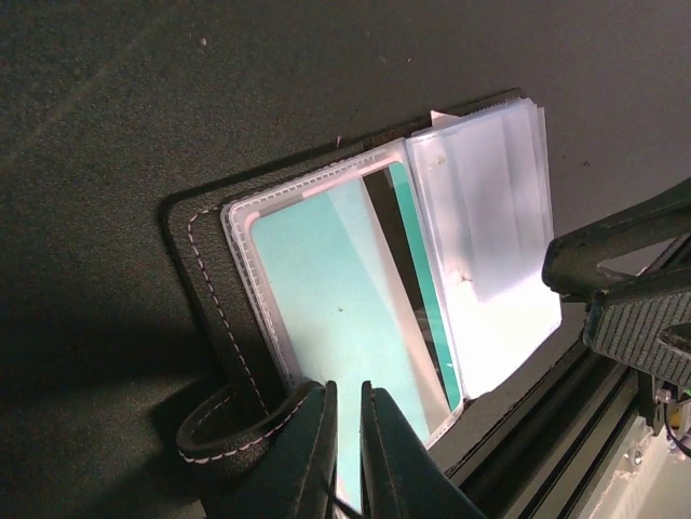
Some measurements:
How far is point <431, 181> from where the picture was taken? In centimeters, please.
It's roughly 12.9 centimeters from the lens.
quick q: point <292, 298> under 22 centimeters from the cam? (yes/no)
Yes
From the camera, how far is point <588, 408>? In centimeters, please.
That's 24.3 centimeters.
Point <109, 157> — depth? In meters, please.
0.080 meters, roughly.
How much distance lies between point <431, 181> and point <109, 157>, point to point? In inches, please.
Roughly 3.4 inches.
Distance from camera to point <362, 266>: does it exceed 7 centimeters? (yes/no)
Yes
